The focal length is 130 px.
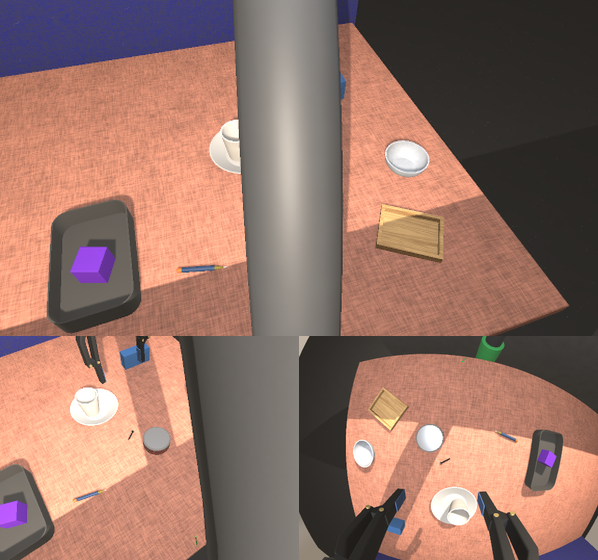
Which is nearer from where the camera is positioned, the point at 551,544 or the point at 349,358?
the point at 551,544

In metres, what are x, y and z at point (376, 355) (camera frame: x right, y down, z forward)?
(-0.859, -1.107, 1.044)

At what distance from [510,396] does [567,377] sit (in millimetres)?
625

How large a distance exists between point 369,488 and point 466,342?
82.6 centimetres

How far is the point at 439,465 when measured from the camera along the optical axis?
41.2 centimetres

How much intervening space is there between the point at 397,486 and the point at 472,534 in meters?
0.374

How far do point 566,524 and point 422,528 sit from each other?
0.884 meters

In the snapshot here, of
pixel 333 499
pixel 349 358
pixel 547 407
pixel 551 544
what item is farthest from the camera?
pixel 333 499

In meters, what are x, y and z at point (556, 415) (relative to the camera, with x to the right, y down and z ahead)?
(0.443, -0.135, 0.377)

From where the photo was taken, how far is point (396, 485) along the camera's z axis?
42.5cm

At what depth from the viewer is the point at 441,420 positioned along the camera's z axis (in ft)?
1.291

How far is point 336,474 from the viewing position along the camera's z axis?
4.073 feet

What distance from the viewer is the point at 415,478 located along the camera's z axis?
16.52 inches

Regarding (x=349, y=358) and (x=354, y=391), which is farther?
(x=349, y=358)

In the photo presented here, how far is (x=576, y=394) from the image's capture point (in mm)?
575

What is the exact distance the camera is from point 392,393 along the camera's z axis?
0.385m

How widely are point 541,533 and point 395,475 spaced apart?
0.810m

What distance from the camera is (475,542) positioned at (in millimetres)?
454

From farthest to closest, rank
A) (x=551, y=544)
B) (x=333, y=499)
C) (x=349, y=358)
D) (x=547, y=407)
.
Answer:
(x=333, y=499) → (x=349, y=358) → (x=551, y=544) → (x=547, y=407)

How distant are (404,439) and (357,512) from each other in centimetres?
46.3

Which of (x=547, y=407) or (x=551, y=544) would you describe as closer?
(x=547, y=407)

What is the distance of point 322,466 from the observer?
123.9 cm

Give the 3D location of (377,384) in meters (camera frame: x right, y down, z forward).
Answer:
(-0.265, -0.239, 0.381)
